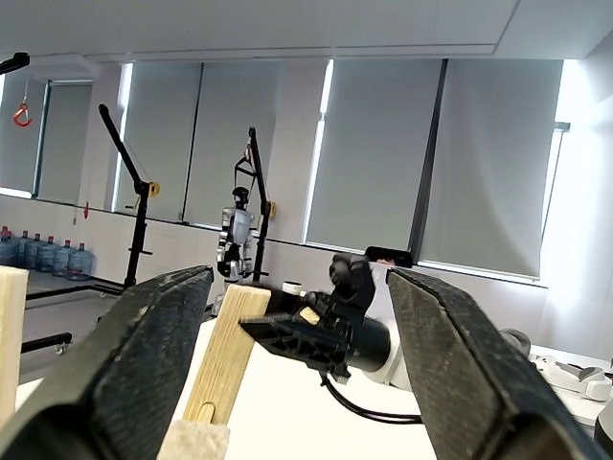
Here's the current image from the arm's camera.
Of the spot at column 180, row 320 and the slotted leg @ column 224, row 359, the one in front from the camera's view is the spot at column 180, row 320.
Of the spot at column 416, row 273 and the spot at column 369, row 351, the one in front from the camera's view is the spot at column 416, row 273.
Of the spot at column 283, row 346 and the spot at column 190, row 314, the one in front from the camera's view is the spot at column 190, row 314.
Of the spot at column 438, row 338 and the spot at column 359, row 276, the one in front from the camera's view is the spot at column 438, row 338.
The direct distance between the spot at column 369, row 351 and the slotted leg @ column 224, row 359 works out to 12.3 centimeters.
From the spot at column 283, row 346 to the spot at column 438, row 338 it is 14.9 centimeters.
